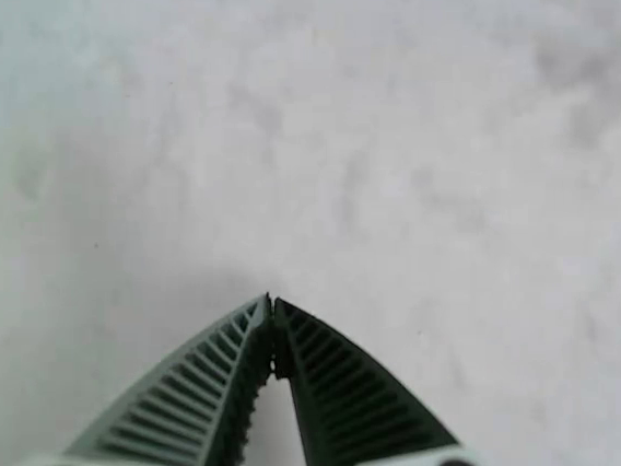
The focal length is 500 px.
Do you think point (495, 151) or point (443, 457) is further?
point (495, 151)

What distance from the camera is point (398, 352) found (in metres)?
0.127

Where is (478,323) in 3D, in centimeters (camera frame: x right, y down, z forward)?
(4.1, 2.2, 12.6)

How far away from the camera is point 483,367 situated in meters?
0.125

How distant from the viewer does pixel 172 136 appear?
0.139 m

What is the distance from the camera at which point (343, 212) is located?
0.131 meters

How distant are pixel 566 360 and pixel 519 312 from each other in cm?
1.5

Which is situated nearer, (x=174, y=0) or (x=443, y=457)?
(x=443, y=457)

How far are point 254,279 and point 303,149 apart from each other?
0.123 feet

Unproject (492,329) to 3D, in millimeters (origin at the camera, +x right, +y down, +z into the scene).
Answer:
(44, 24, 125)

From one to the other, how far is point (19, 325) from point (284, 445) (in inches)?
3.28

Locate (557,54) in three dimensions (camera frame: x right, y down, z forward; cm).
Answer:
(6.2, -4.5, 12.7)

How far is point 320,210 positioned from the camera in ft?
0.434

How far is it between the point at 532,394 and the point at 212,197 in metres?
0.095

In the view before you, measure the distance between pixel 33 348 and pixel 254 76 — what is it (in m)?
0.100

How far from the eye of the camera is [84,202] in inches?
5.59

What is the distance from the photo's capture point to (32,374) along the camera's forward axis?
14.0 centimetres

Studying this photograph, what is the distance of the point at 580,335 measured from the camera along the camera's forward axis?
12.3 cm

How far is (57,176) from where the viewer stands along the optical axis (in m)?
0.144

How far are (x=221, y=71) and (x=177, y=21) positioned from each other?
0.021 meters
